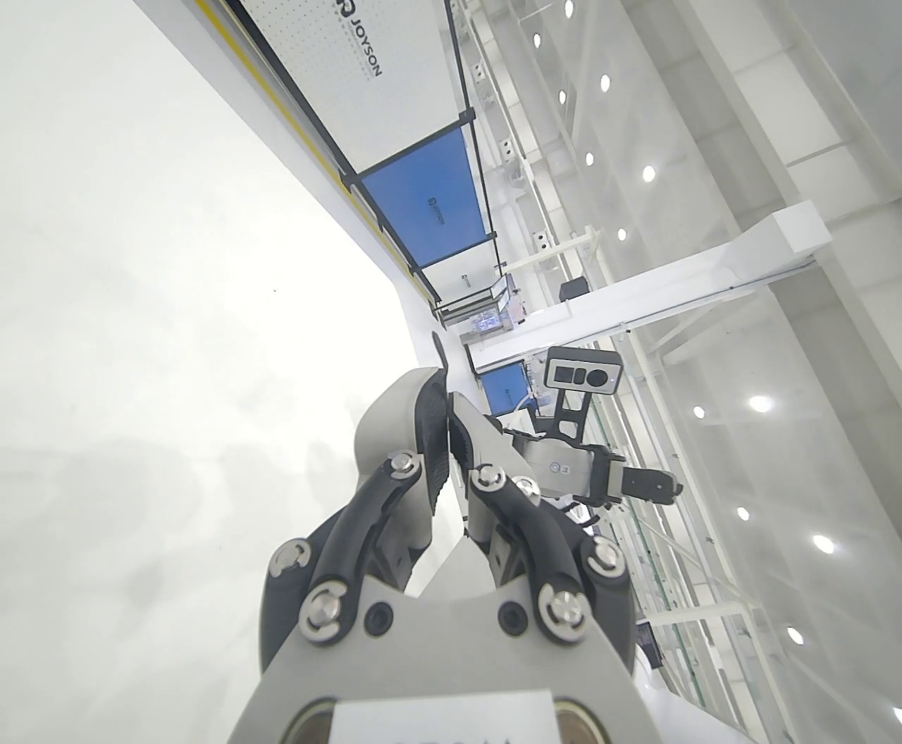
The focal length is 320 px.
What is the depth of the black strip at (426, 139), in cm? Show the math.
Real size ≈ 85.3 cm
Opposite edges: (357, 179), (474, 112)
Apparent size = √((474 - 357)² + (179 - 112)²) = 135 px
Distance = focal length × real size / apparent size = 320 × 85.3 / 135 = 202.2 cm
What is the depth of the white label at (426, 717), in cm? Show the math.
Real size ≈ 3.6 cm
Opposite edges: (333, 717), (554, 717)
Apparent size = 554 - 333 = 221 px
Distance = focal length × real size / apparent size = 320 × 3.6 / 221 = 5.2 cm
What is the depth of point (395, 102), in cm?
179.6
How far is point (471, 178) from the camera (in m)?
2.37
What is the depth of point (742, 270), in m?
2.95
